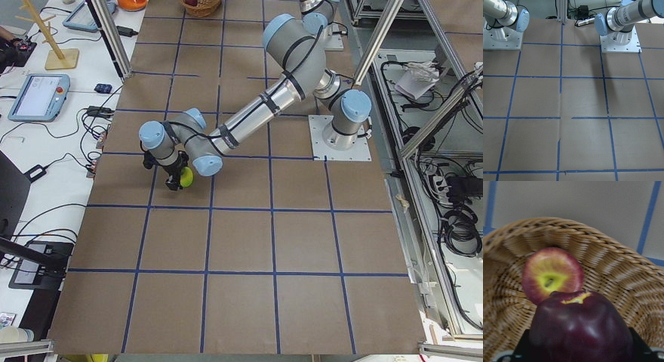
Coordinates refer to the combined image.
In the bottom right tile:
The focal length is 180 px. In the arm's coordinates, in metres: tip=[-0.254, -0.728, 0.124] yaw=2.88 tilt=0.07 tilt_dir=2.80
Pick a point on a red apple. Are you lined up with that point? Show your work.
Red apple: pixel (552, 275)
Spot straight below the gripper: (578, 334)
Gap right in the image: about -0.022 m
Gap up in the image: about 0.049 m
Image right, in the arm's axes = (cos(yaw), sin(yaw)) = (cos(2.88), sin(2.88)) = (-0.966, 0.259)
Image up, in the arm's axes = (-sin(yaw), cos(yaw)) = (-0.259, -0.966)
Move = gap right * image right + gap up * image up = -0.022 * (-0.966, 0.259) + 0.049 * (-0.259, -0.966) = (0.009, -0.053) m
New position = tip + move = (-0.254, -0.728) + (0.009, -0.053) = (-0.245, -0.781) m
Length of the move = sqrt(0.009^2 + (-0.053)^2) = 0.054 m
Lined up (within 0.02 m)? 0.054 >= 0.02, so no
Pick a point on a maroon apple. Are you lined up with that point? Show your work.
Maroon apple: pixel (581, 331)
Spot straight below the gripper: (578, 334)
Gap right in the image: about -0.001 m
Gap up in the image: about 0.015 m
Image right, in the arm's axes = (cos(yaw), sin(yaw)) = (cos(2.88), sin(2.88)) = (-0.966, 0.259)
Image up, in the arm's axes = (-sin(yaw), cos(yaw)) = (-0.259, -0.966)
Move = gap right * image right + gap up * image up = -0.001 * (-0.966, 0.259) + 0.015 * (-0.259, -0.966) = (-0.003, -0.015) m
New position = tip + move = (-0.254, -0.728) + (-0.003, -0.015) = (-0.257, -0.743) m
Length of the move = sqrt((-0.003)^2 + (-0.015)^2) = 0.015 m
Lined up (within 0.02 m)? 0.015 < 0.02, so yes
